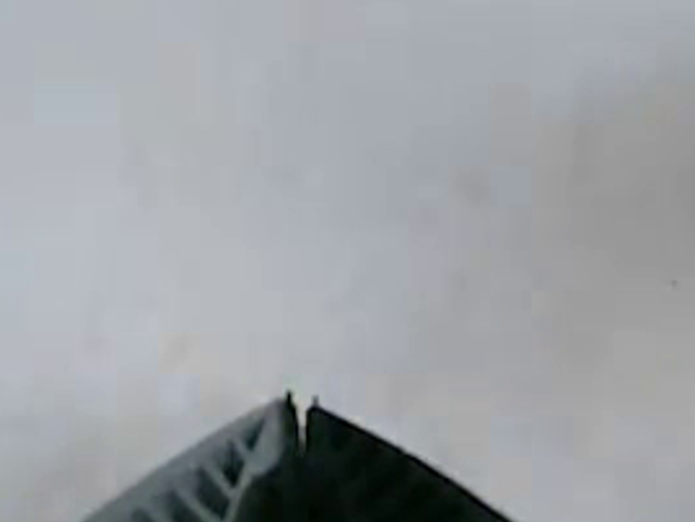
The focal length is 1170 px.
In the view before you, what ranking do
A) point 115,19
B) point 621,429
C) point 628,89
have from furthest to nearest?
point 115,19
point 628,89
point 621,429

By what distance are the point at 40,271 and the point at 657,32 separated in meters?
0.14

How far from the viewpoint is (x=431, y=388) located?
0.22 m

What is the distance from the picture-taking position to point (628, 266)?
0.22m

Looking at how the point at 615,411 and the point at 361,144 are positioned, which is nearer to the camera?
the point at 615,411

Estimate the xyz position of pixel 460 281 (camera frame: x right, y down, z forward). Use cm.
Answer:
(2.2, 0.4, 23.0)

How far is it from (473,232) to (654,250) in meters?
0.04

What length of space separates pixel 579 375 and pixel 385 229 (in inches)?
2.02

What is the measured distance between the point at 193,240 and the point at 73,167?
0.129 feet

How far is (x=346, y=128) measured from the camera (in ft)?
0.84

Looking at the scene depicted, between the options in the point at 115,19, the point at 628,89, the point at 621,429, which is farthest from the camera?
the point at 115,19

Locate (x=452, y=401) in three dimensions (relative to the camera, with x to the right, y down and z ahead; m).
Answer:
(0.019, 0.026, 0.217)

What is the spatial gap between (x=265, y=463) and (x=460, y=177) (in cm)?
13.2

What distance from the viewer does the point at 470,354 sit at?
0.22 meters

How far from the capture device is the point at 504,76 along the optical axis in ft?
0.83

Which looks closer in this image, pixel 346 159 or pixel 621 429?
pixel 621 429

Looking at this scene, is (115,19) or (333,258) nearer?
(333,258)

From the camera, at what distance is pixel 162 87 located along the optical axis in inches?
10.88

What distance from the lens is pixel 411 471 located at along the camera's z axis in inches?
4.78

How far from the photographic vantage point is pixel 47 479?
0.750 ft

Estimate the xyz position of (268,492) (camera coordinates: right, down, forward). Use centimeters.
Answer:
(-0.8, 2.3, 12.0)

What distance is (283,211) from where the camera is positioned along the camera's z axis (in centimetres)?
24.9

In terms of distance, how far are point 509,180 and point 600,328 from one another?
0.128ft
